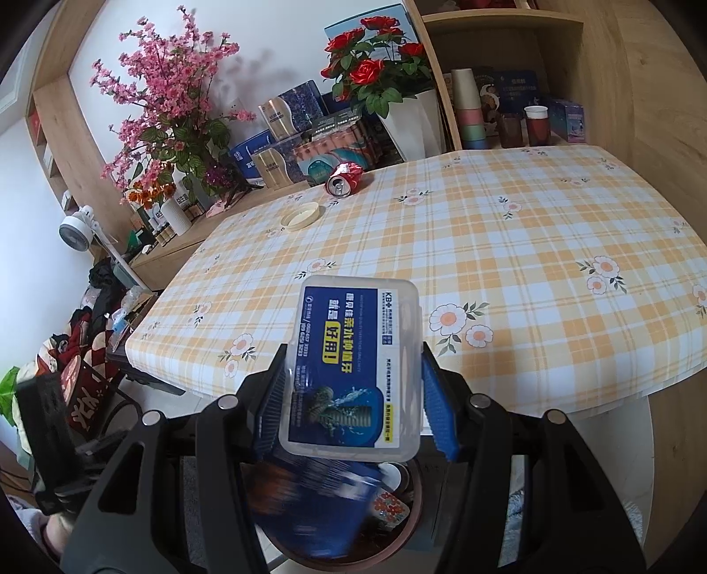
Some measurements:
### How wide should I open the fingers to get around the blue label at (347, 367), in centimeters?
3.9 cm

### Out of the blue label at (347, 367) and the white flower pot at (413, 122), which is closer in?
The blue label

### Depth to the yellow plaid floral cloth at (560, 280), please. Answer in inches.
9.3 in

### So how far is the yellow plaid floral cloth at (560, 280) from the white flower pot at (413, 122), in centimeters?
51.2 cm

